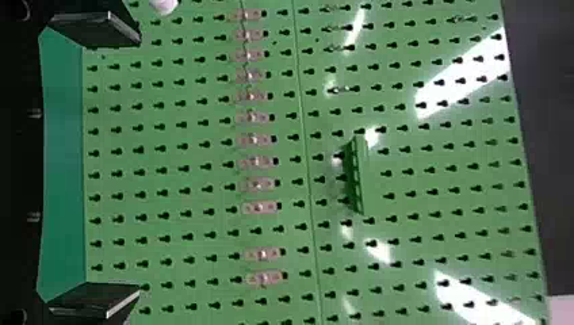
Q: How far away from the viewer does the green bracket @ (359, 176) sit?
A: 57.3 centimeters
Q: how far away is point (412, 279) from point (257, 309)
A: 33.9 centimeters
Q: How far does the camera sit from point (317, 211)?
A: 64.1 centimeters
